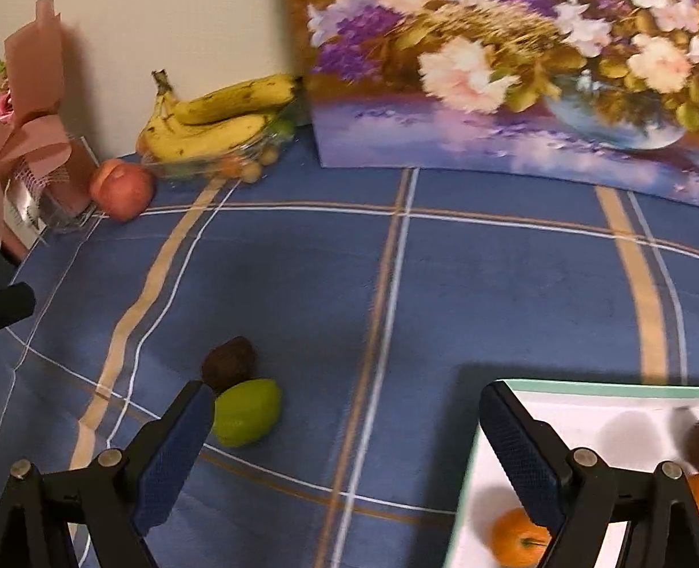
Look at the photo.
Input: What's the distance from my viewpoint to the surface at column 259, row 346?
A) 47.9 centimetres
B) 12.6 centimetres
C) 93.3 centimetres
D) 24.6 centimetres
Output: D)
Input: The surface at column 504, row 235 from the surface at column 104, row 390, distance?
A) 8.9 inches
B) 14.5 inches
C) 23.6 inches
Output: B)
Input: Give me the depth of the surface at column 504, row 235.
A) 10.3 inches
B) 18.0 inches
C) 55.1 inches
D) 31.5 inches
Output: A)
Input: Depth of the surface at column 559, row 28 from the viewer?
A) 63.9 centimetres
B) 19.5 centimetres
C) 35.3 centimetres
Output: B)
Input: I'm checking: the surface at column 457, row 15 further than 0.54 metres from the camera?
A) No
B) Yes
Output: A)
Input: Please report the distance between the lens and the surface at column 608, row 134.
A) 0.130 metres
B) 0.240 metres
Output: B)
